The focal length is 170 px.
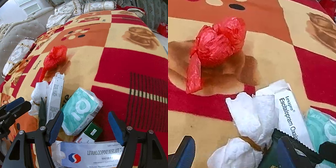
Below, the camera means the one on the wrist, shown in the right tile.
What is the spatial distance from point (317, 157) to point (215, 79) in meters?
0.150

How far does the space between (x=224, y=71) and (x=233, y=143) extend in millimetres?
117

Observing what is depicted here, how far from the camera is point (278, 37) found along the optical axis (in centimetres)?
31.8

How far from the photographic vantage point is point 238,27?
211 millimetres

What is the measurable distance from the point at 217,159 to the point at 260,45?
20.7 cm

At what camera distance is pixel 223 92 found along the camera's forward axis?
0.675ft

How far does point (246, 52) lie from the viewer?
262 millimetres

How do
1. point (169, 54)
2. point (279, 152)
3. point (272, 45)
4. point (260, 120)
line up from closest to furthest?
point (279, 152) < point (260, 120) < point (169, 54) < point (272, 45)

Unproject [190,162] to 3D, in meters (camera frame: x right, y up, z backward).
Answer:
(-0.040, -0.052, -0.098)

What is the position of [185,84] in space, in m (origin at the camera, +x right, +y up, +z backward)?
(-0.081, 0.001, -0.197)

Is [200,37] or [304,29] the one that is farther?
[304,29]

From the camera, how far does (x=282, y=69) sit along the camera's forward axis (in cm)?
26.3

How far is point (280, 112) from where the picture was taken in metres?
0.171

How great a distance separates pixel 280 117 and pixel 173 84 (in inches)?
5.16

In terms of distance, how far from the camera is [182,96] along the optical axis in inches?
7.32

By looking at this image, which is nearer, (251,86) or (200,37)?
(200,37)

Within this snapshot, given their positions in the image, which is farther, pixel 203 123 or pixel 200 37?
pixel 200 37

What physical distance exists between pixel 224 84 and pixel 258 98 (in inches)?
3.02

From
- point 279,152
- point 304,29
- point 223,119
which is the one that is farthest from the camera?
point 304,29

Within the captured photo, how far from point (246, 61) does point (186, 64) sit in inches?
3.36

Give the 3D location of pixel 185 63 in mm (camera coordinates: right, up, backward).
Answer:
(-89, 30, -217)

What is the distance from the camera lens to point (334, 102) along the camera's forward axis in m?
0.260

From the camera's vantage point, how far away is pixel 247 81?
0.227 metres
